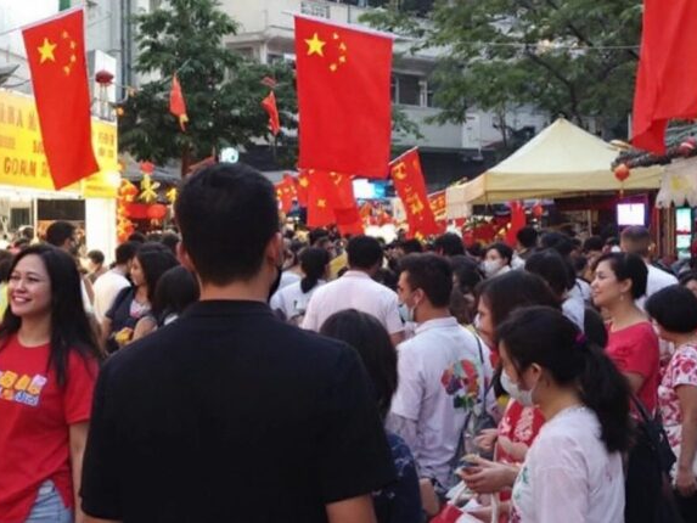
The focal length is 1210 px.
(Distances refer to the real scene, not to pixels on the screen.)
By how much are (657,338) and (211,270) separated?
11.3ft

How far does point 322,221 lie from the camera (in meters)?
17.9

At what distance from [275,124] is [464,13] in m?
5.84

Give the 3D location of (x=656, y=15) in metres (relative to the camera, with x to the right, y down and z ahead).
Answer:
(2.29, -1.83, 9.10)

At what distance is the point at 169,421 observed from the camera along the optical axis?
245cm

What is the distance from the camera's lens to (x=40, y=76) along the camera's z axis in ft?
33.3

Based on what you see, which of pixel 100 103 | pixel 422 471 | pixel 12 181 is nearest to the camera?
pixel 422 471

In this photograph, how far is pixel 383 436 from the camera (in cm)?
250

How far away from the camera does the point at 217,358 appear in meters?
2.42

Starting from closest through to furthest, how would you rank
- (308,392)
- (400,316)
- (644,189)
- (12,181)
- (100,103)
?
1. (308,392)
2. (400,316)
3. (12,181)
4. (644,189)
5. (100,103)

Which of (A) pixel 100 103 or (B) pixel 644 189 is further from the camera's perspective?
(A) pixel 100 103

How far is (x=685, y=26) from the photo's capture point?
355 inches

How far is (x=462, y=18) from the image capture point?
87.9 feet

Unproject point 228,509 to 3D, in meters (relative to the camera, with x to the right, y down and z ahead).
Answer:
(-0.24, 0.50, 2.44)

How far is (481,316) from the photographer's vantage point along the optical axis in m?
4.88

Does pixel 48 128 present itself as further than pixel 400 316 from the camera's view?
Yes

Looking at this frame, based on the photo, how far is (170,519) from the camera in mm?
2479

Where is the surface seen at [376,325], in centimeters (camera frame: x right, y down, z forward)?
(9, 21, 403)

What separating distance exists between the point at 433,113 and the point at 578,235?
23585 mm

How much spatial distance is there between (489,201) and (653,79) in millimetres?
7480

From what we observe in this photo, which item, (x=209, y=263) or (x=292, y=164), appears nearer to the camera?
(x=209, y=263)

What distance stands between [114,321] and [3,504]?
3245mm

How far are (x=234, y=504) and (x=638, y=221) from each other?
17706mm
